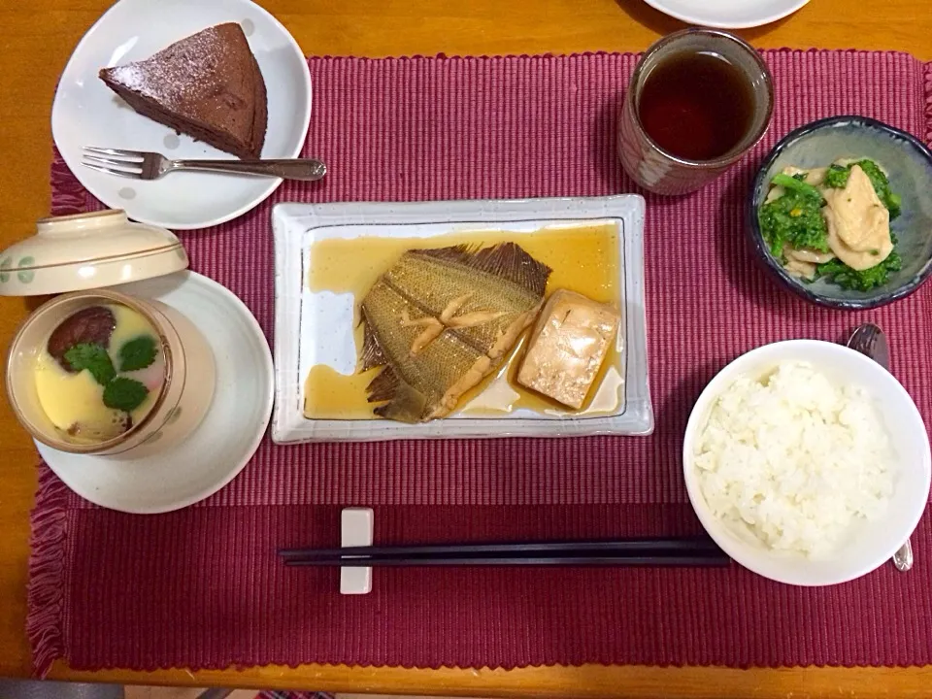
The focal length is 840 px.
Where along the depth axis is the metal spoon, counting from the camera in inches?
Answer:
16.6 inches
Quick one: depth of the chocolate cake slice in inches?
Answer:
16.9 inches
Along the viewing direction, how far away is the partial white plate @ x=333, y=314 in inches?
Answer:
17.4 inches
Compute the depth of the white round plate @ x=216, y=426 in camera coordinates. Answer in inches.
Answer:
16.7 inches
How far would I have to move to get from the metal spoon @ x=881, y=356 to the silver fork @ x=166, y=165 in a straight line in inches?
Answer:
15.0 inches
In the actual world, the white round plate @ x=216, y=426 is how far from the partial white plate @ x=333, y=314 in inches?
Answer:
3.2 inches
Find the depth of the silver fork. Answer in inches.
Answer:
17.4 inches
